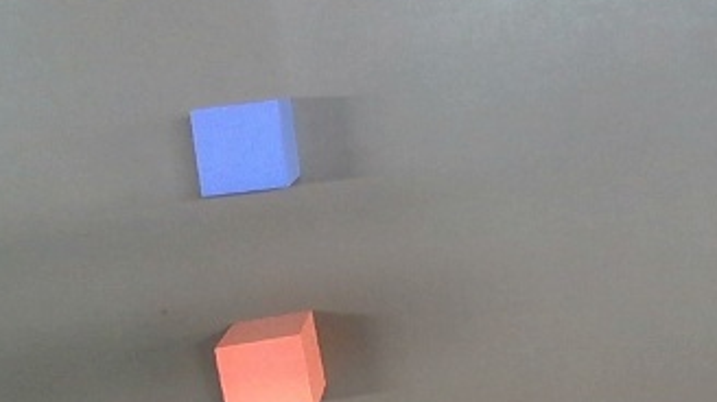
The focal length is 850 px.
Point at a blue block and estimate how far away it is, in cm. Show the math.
Location: (245, 143)
Edge pixels: (195, 154), (295, 141)
Span in the image = √((295 - 195)² + (154 - 141)²) = 101 px
Physical span ≈ 6.7 cm
Distance = focal length × physical span / span in the image = 850 × 6.7 / 101 = 56.4 cm
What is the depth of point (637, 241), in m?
0.65
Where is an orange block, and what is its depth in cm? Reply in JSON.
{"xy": [269, 355], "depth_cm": 59.4}
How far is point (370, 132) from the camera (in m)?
0.64
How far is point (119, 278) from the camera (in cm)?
64.7
